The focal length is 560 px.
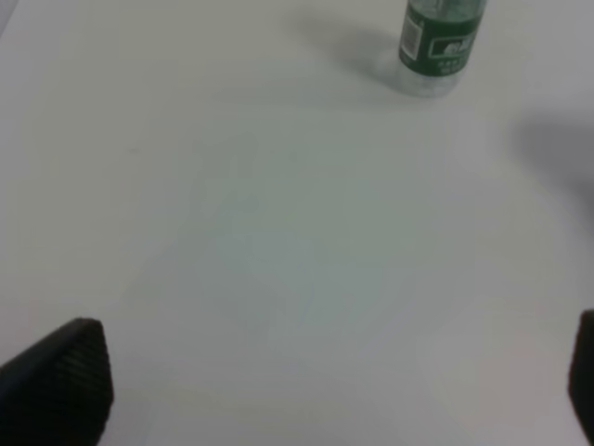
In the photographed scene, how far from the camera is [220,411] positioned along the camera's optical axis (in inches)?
11.46

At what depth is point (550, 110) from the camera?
0.438m

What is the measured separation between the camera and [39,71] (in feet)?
1.559

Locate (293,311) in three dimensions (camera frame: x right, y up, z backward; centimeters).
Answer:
(-0.1, -5.3, -32.7)

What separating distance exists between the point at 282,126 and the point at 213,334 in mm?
178

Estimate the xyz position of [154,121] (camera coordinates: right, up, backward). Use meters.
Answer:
(-0.109, 0.075, -0.434)

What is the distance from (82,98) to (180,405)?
0.892 ft

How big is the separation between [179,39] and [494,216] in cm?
31.0

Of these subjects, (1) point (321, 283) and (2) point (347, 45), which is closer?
(1) point (321, 283)

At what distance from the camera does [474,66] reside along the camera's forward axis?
47.2 cm

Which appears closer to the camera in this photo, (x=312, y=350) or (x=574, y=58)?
(x=312, y=350)

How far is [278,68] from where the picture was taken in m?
0.474

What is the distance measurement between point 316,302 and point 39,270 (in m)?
0.170

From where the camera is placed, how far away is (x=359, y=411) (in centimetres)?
29.0

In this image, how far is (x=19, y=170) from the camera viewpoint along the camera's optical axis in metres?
0.402

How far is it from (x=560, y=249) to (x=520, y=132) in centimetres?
10.8

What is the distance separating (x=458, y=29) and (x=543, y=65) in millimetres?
129

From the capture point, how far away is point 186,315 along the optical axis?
0.327m

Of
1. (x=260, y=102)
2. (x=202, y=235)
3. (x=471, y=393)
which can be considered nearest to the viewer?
(x=471, y=393)

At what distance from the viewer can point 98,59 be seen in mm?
484

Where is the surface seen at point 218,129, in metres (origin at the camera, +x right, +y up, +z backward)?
(-0.059, 0.068, -0.427)

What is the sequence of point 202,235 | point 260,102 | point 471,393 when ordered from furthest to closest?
point 260,102 > point 202,235 > point 471,393

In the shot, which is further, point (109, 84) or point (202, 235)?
point (109, 84)
